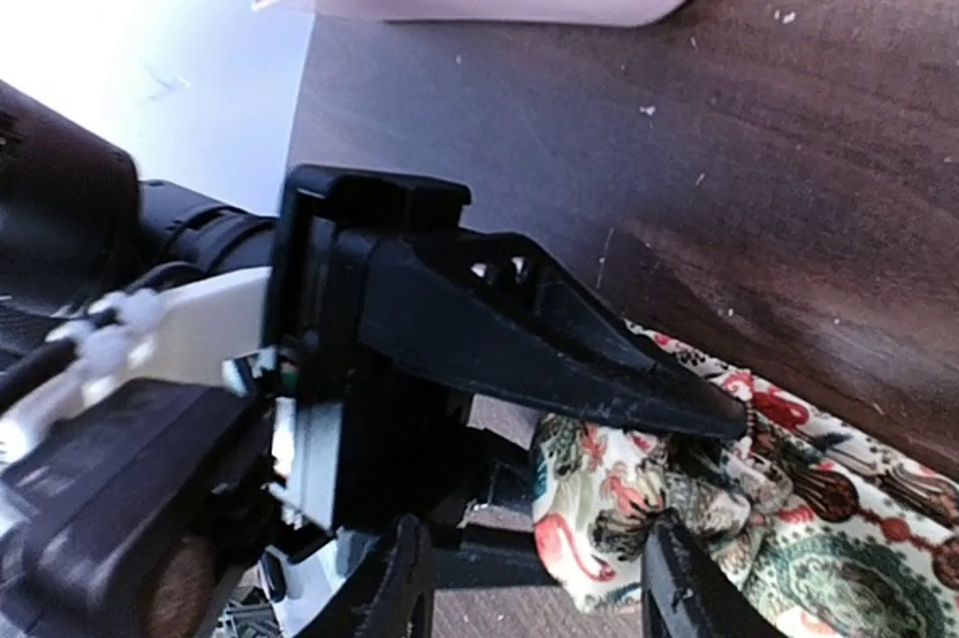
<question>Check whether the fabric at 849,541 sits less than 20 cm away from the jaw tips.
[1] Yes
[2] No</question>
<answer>[1] Yes</answer>
